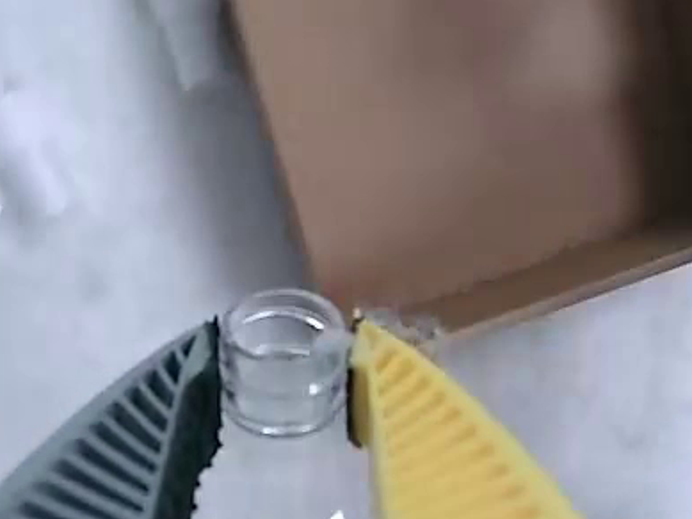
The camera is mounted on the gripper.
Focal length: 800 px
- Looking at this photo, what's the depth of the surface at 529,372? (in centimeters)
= 29
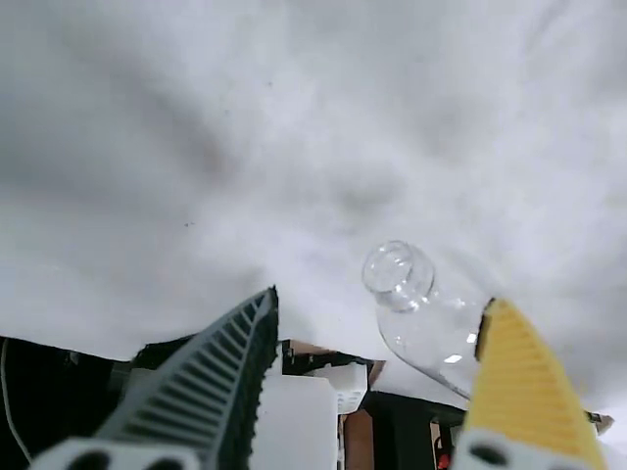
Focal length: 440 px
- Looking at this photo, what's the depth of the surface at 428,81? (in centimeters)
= 11
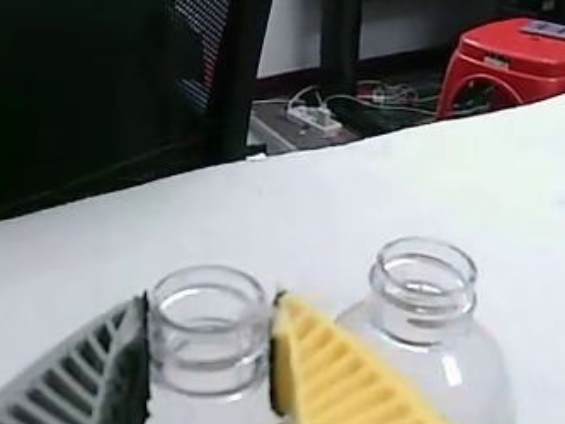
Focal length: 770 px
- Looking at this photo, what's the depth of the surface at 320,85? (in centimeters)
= 202
